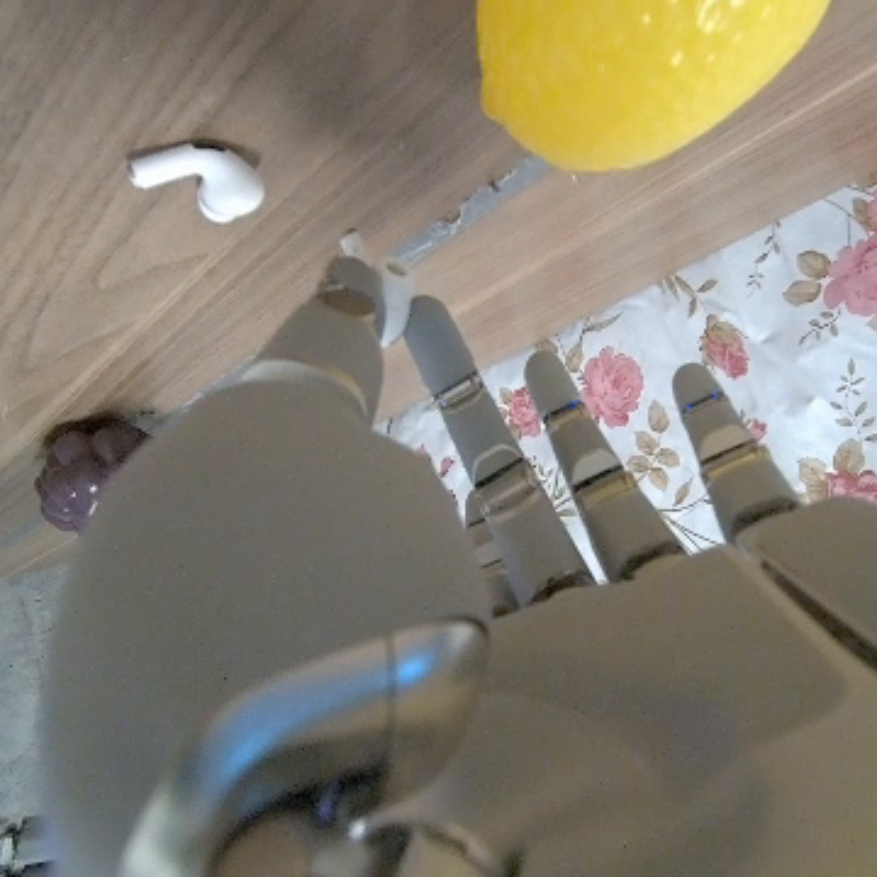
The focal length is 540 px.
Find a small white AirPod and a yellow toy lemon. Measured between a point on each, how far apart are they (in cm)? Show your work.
Small white AirPod: pixel (191, 159), depth ≈ 14.3 cm
Yellow toy lemon: pixel (617, 74), depth ≈ 9.8 cm
Difference across the image ≈ 10.2 cm
Depth difference = 14.3 - 9.8 = 4.5 cm
Straight-line distance = √(difference across the image² + depth difference²) = √(10.2² + 4.5²) = 11.1 cm
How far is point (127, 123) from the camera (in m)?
0.13
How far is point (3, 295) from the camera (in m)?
0.18
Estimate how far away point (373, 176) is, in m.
0.19
